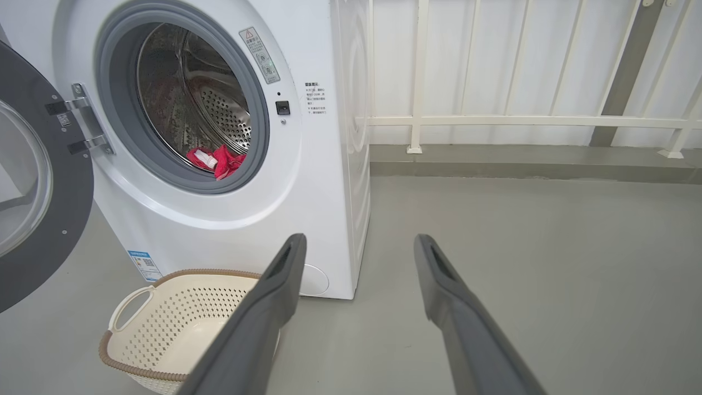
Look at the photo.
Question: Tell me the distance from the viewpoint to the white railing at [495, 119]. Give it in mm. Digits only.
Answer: 1299

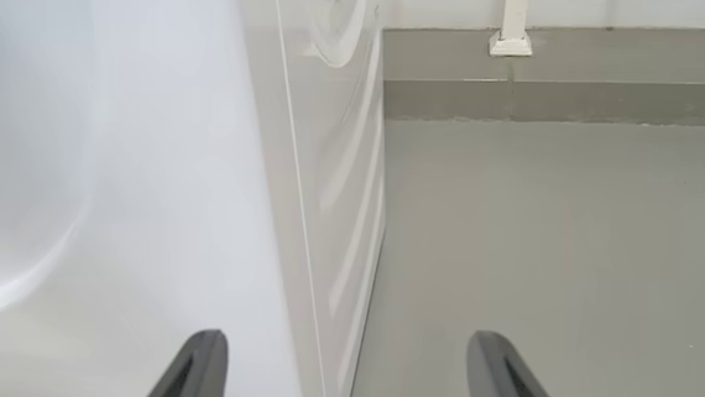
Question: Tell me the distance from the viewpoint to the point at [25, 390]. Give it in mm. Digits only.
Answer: 436

